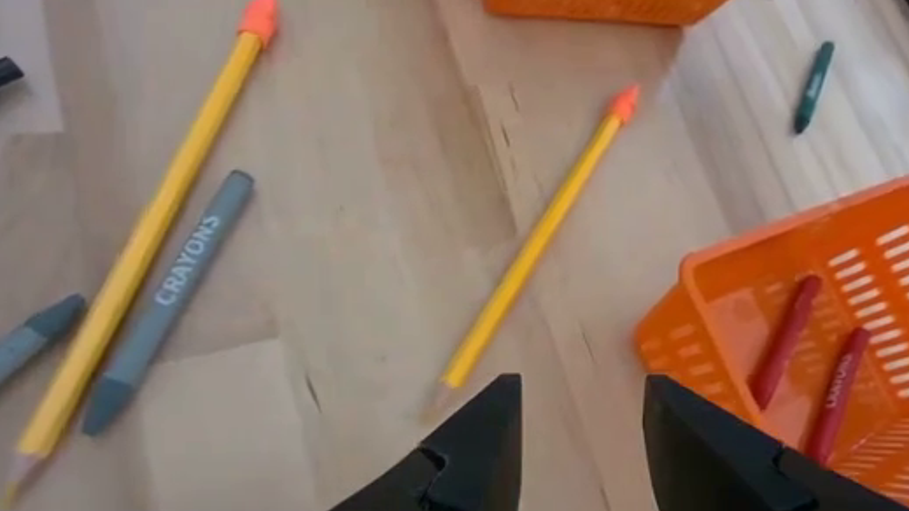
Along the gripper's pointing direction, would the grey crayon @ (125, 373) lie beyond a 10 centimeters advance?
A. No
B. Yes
A.
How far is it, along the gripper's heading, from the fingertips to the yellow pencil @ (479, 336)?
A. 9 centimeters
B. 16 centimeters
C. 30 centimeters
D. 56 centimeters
A.
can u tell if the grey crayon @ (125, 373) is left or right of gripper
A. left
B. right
A.
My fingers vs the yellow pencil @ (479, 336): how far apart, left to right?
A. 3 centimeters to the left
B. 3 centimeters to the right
A.
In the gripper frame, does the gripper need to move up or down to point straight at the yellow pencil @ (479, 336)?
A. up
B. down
B.
